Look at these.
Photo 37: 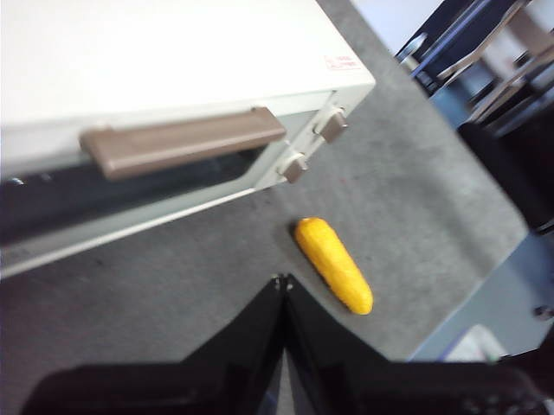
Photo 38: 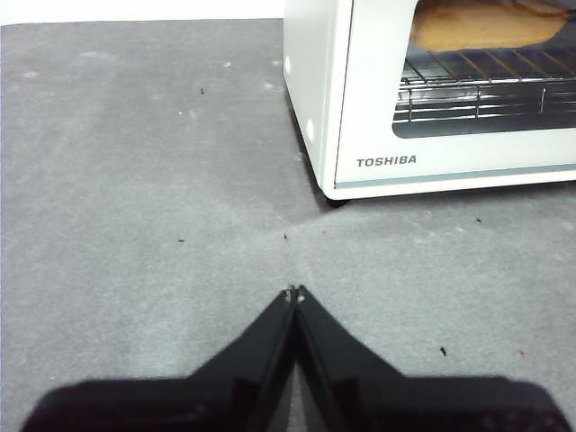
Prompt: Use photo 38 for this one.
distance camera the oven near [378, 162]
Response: 27.1 cm

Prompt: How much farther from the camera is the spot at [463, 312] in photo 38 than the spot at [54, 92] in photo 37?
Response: 5.3 cm

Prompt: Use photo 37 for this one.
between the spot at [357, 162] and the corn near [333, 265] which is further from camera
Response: The spot at [357, 162]

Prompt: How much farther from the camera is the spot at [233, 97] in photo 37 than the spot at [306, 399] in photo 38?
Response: 14.1 cm

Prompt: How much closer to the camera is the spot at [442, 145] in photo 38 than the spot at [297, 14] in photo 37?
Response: 9.3 cm

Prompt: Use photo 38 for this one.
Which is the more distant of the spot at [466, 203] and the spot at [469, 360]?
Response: The spot at [466, 203]

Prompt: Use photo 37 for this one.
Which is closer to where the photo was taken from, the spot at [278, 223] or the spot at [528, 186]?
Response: The spot at [278, 223]

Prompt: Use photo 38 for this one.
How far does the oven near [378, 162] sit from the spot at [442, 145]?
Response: 4.3 cm

